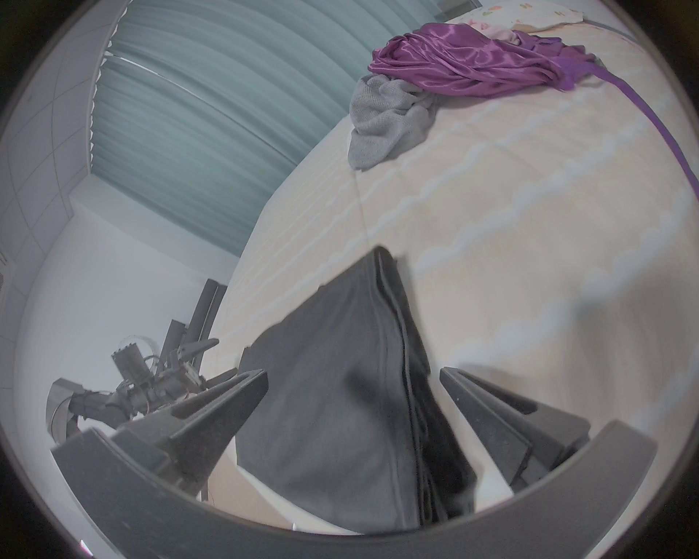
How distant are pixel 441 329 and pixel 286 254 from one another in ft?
1.138

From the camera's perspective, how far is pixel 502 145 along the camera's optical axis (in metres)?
0.120

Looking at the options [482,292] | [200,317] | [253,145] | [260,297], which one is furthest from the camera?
[200,317]

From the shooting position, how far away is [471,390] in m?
0.061

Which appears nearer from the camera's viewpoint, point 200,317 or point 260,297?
point 260,297

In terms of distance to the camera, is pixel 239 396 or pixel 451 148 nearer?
pixel 239 396

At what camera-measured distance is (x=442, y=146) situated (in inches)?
7.08

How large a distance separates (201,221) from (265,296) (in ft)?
7.632

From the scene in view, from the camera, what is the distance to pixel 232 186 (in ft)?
5.152

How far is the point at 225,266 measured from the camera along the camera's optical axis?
2237mm

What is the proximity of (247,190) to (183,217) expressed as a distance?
1.041 metres

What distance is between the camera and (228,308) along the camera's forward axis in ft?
2.183

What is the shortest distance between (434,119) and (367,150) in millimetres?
119

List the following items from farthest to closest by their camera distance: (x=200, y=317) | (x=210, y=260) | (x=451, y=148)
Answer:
(x=210, y=260)
(x=200, y=317)
(x=451, y=148)

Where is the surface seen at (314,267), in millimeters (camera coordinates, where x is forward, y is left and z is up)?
(272, 51, 18)

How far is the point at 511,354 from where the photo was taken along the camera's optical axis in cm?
7.6

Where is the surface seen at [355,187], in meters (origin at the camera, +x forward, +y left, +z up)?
(0.292, -0.010, 0.152)

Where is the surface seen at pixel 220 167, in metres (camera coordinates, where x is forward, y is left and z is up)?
(1.384, 1.196, 1.044)

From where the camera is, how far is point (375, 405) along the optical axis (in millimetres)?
106

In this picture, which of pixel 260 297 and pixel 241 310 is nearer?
pixel 260 297

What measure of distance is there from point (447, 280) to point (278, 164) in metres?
1.771

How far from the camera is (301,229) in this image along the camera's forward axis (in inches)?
15.36

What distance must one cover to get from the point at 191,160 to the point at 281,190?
122.3 cm
